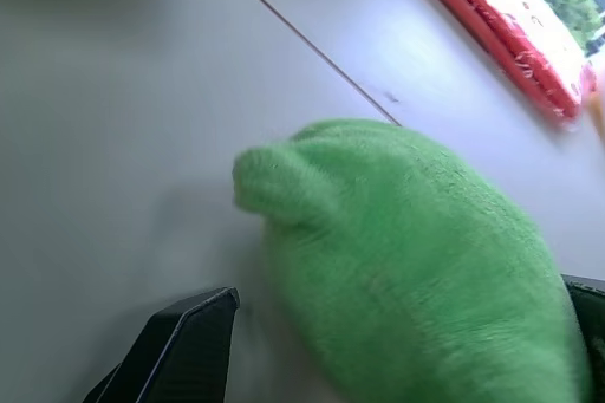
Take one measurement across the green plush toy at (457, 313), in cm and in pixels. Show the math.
True span ≈ 4.7 cm
Endpoints: (330, 377), (554, 265)
Span in the image = √((554 − 330)² + (377 − 265)²) = 250 px
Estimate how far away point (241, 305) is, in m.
0.110
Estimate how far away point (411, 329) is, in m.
0.073
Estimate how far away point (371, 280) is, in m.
0.080
